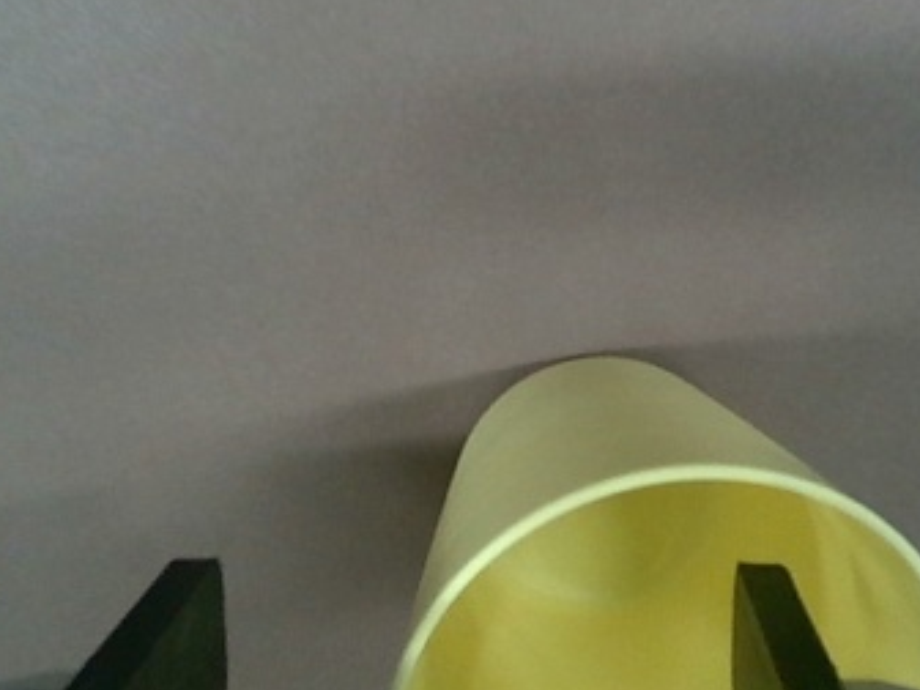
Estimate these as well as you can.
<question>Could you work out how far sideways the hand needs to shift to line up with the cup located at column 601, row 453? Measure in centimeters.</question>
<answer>right: 1.8 cm</answer>
